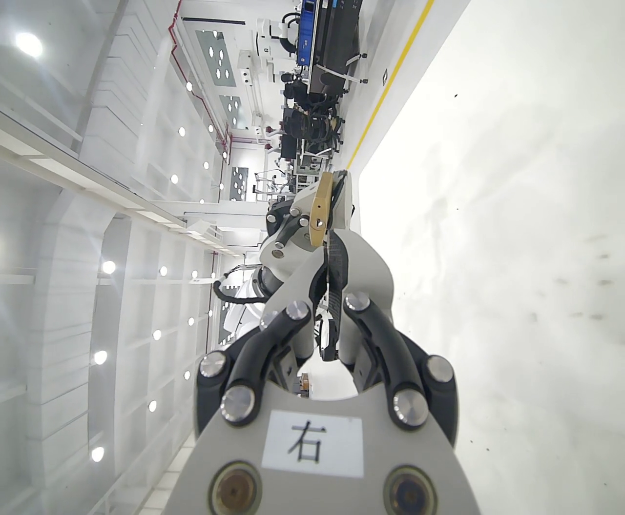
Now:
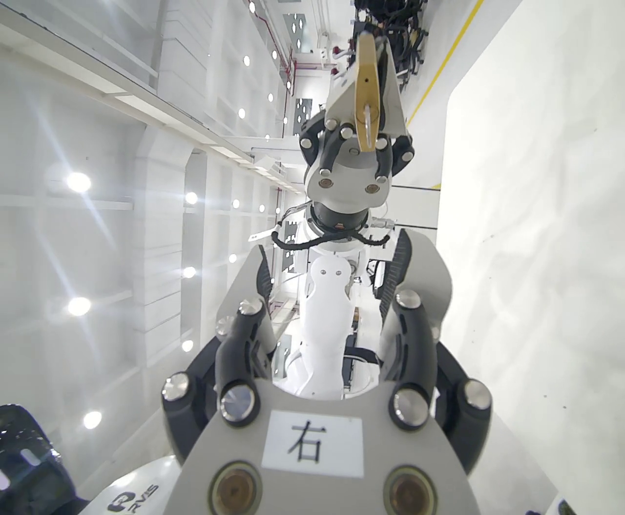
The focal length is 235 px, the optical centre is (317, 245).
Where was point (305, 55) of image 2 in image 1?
[241, 131]
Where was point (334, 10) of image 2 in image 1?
[266, 97]
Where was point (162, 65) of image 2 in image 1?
[89, 130]
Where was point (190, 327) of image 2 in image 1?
[100, 429]
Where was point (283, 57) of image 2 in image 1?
[220, 131]
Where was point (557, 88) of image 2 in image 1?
[431, 181]
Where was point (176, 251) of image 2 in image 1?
[85, 332]
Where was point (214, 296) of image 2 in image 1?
[132, 383]
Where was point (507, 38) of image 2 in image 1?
[393, 140]
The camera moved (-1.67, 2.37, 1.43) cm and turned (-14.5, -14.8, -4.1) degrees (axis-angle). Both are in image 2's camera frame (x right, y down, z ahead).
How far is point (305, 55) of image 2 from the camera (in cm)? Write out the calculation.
In image 1: (241, 131)
Lens distortion: too large to triangulate
Depth ≈ 647.5 cm
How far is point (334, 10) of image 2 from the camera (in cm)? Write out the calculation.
In image 1: (266, 97)
Lens distortion: too large to triangulate
Depth ≈ 536.5 cm
